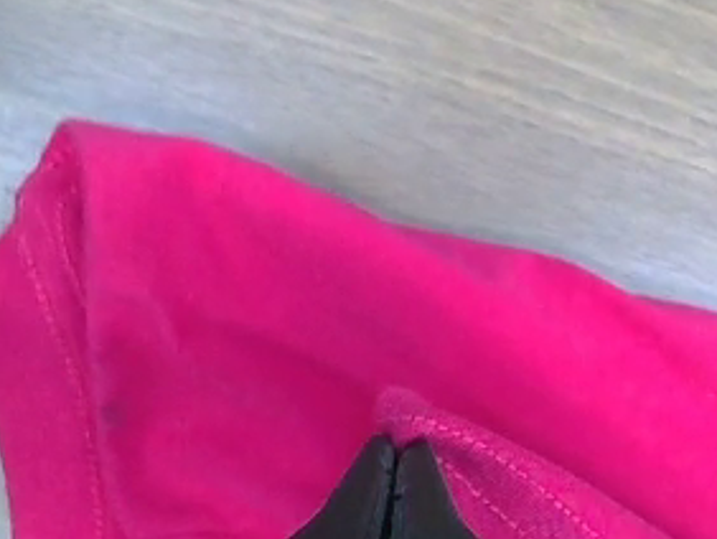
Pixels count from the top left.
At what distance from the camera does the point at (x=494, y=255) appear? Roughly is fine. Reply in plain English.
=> 209 millimetres from the camera.
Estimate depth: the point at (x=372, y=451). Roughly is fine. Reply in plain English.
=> Roughly 138 millimetres from the viewpoint.
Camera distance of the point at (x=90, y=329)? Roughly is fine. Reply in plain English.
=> The point at (x=90, y=329) sits about 198 millimetres away.
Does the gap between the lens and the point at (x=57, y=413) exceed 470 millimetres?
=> no
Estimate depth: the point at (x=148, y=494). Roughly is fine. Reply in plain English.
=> 204 millimetres from the camera.
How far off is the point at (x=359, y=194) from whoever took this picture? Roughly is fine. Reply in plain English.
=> Roughly 213 millimetres from the viewpoint.
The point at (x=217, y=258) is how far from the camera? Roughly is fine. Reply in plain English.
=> It's roughly 201 millimetres from the lens.
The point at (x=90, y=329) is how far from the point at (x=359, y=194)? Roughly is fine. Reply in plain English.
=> Straight line: 61 millimetres.
